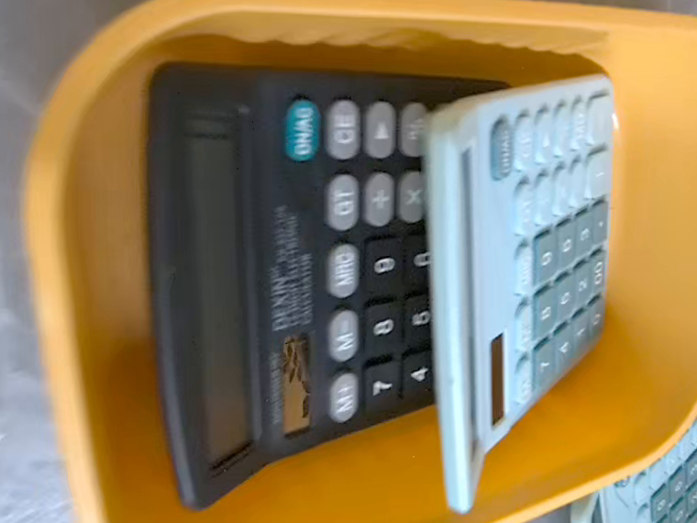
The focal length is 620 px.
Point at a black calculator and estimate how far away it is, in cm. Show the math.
Pixel: (286, 156)
Edge pixels: (307, 448), (327, 72)
Size in the image = √((327 - 307)² + (448 - 72)²) = 377 px
Physical size ≈ 11.6 cm
Depth = focal length × physical size / size in the image = 620 × 11.6 / 377 = 19.1 cm
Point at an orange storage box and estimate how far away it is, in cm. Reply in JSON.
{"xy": [341, 516], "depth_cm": 20.9}
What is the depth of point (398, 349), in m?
0.230
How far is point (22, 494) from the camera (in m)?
0.200
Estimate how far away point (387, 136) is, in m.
0.203
